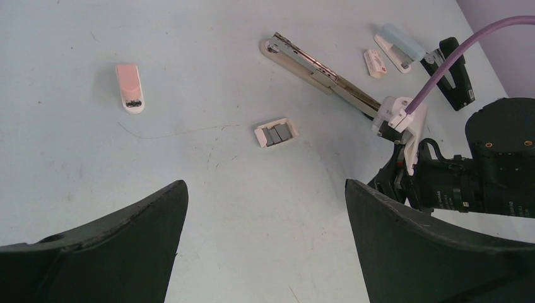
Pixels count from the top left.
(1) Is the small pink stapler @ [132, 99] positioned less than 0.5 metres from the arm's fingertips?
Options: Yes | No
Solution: Yes
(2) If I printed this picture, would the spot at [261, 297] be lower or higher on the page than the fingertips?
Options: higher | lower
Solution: lower
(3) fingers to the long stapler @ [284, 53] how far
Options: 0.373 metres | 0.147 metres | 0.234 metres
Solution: 0.373 metres
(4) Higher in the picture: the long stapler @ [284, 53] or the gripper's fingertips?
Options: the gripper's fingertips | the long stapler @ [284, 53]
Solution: the long stapler @ [284, 53]
